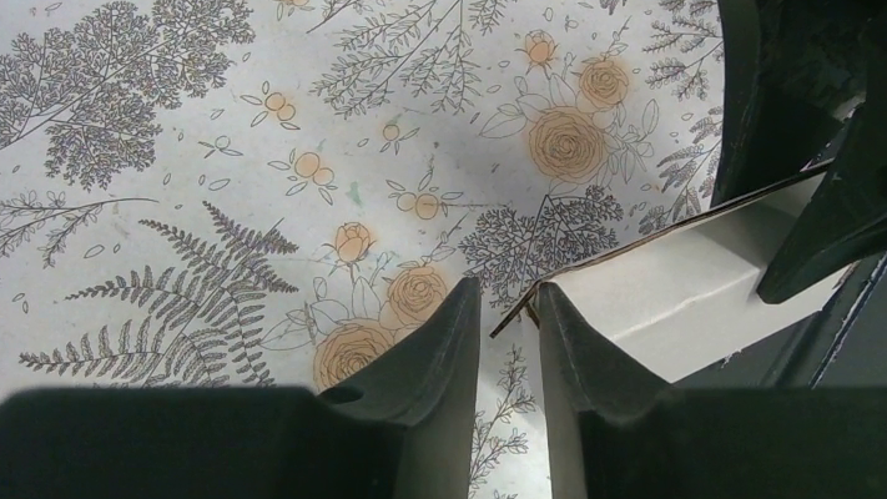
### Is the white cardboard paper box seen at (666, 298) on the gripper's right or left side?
Looks like right.

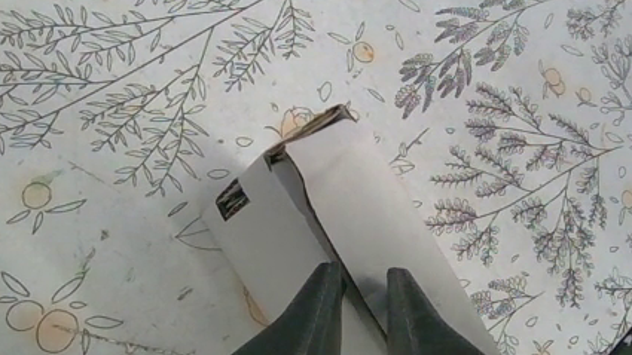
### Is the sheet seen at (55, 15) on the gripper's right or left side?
Looks like left.

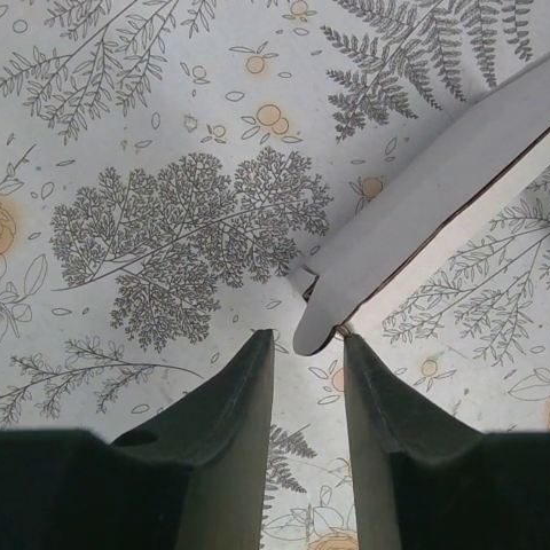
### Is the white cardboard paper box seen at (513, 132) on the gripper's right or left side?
Looks like right.

